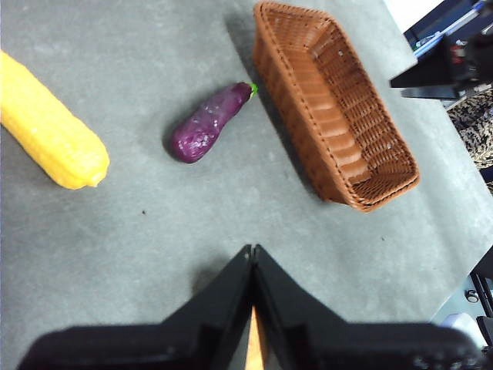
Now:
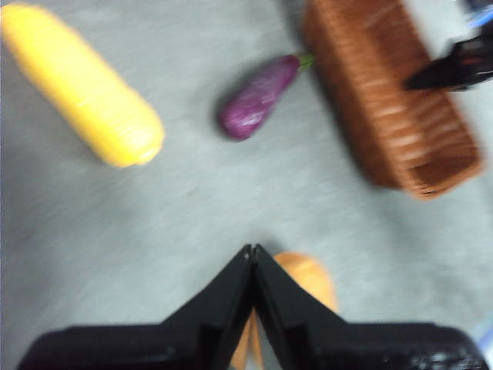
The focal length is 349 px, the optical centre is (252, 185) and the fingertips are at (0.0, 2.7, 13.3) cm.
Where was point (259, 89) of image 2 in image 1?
[211, 114]
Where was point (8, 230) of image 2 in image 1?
out of view
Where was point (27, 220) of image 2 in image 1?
out of view
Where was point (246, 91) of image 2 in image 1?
[198, 115]
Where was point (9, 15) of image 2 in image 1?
out of view
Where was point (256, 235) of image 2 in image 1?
[207, 251]
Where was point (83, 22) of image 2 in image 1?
[40, 54]
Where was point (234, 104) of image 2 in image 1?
[186, 128]
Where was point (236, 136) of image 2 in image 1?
[187, 158]
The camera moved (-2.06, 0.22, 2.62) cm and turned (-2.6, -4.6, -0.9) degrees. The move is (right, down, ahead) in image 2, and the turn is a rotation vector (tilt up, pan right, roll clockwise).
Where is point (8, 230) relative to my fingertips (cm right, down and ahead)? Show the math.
Match in image 1: out of view, so can't triangulate
Depth by eye: about 21.4 cm
Right of the camera: about -14.8 cm
Down from the camera: about 2.8 cm
From the fingertips = (right, down, depth) - fingertips = (-14.8, 2.8, 21.4) - (0.0, 2.7, 13.3) = (-14.8, 0.1, 8.1) cm
Would closing now pinch that exact spot? no
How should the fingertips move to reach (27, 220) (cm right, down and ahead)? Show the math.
Match in image 1: out of view, so can't triangulate
Depth by eye: about 22.1 cm
Right of the camera = (x - centre x) * depth / focal length = (27 - 252) * 22.1 / 349 = -14.2 cm
Down from the camera = (y - centre y) * depth / focal length = (220 - 185) * 22.1 / 349 = 2.2 cm
From the fingertips = (right, down, depth) - fingertips = (-14.2, 2.2, 22.1) - (0.0, 2.7, 13.3) = (-14.2, -0.5, 8.8) cm
Would closing now pinch that exact spot? no
